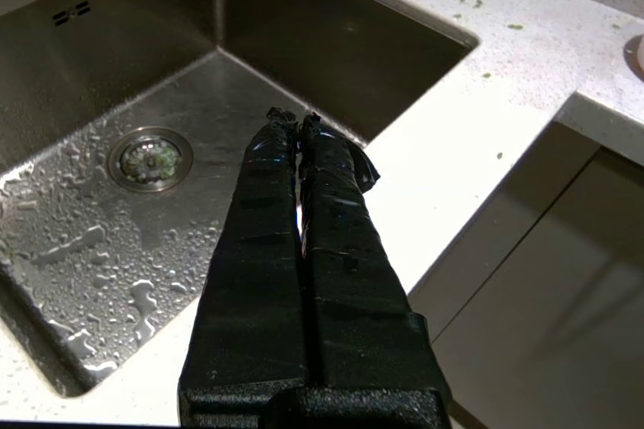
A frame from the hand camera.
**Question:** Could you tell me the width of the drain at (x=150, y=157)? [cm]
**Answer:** 11.4 cm

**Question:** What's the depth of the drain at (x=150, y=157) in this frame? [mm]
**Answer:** 678 mm

